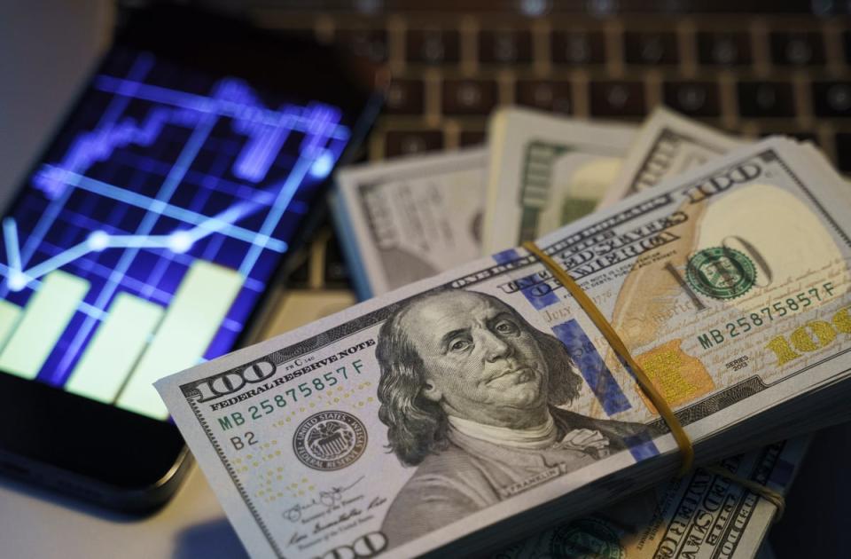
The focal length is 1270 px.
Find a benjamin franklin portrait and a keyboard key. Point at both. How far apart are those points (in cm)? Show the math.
Benjamin franklin portrait: pixel (477, 407), depth ≈ 27.2 cm
Keyboard key: pixel (469, 97), depth ≈ 36.8 cm
Offset in the image plane ≈ 8.0 cm
Depth offset = 36.8 − 27.2 = 9.6 cm
Distance = √(offset in the image plane² + depth offset²) = √(8.0² + 9.6²) = 12.5 cm
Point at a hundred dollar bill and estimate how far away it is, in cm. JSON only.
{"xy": [410, 218], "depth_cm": 35.1}
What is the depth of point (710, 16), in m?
0.375
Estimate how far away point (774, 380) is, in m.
0.274
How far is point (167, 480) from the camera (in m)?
0.295
